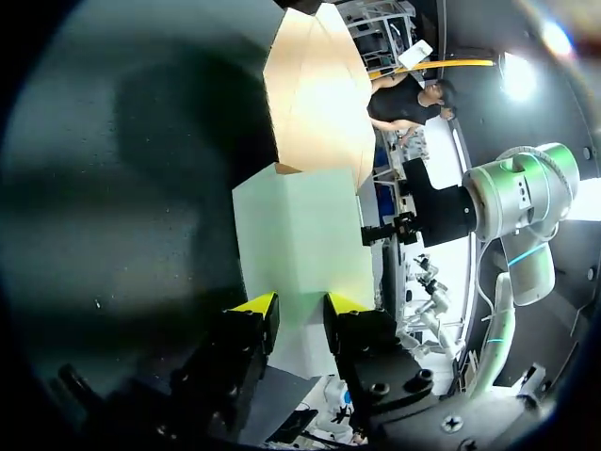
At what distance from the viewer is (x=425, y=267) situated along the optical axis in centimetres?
176.9

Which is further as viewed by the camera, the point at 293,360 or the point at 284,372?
the point at 284,372

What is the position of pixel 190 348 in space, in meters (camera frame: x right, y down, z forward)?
(-0.062, 0.070, 0.084)

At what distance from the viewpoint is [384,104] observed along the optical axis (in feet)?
4.063

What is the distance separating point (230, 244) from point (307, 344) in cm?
8.1

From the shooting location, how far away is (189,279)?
0.310ft

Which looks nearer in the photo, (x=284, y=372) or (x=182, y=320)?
(x=182, y=320)

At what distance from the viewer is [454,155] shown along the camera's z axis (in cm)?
346.7

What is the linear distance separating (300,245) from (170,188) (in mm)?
79

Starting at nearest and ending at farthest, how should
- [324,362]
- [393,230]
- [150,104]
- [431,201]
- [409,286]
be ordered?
1. [150,104]
2. [324,362]
3. [431,201]
4. [393,230]
5. [409,286]

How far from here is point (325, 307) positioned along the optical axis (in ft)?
0.360

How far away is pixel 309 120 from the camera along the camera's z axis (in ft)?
0.391

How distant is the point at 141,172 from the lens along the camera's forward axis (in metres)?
0.074

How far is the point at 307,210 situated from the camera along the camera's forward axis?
4.48 inches

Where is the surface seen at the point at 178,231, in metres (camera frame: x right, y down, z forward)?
(-0.065, 0.003, 0.092)

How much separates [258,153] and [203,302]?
120 mm

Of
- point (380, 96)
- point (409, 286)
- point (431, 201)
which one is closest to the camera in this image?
point (431, 201)

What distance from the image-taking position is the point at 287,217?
11.2 cm

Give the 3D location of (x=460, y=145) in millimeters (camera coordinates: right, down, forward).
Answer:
(3723, -1845, 3244)

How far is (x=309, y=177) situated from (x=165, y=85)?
0.370 feet

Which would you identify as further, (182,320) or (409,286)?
(409,286)

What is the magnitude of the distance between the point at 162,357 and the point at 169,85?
0.519 ft

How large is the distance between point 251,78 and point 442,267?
4.981 meters
